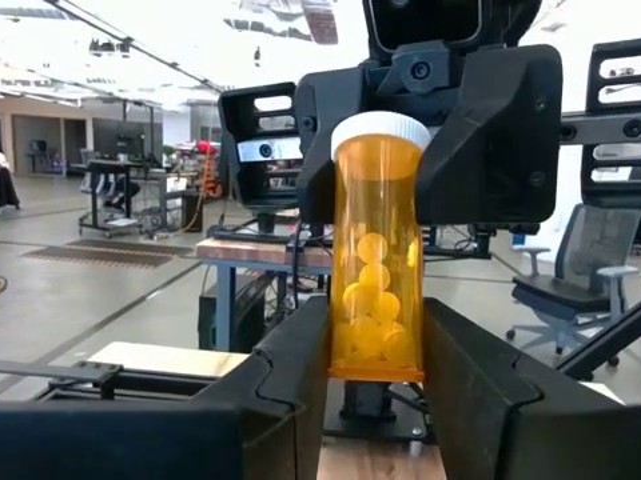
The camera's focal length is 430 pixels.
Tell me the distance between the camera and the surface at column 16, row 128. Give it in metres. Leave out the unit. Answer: 5.30
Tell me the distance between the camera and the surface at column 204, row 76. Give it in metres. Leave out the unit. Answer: 5.44
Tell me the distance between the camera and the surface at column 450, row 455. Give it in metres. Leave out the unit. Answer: 0.08
